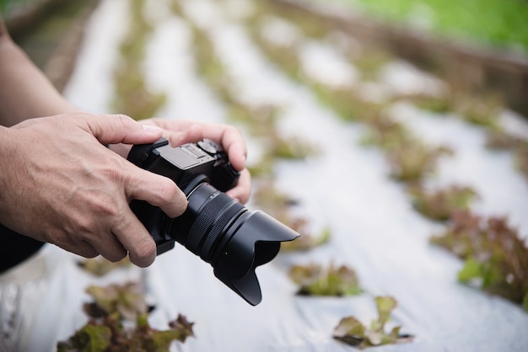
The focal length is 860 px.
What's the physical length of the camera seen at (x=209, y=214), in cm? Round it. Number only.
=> 17
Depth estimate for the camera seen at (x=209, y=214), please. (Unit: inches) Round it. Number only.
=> 31
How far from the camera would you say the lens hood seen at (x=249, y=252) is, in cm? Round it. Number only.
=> 76
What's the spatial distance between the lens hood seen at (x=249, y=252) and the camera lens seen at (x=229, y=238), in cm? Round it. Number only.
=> 2
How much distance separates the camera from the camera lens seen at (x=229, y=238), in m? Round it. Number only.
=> 0.77
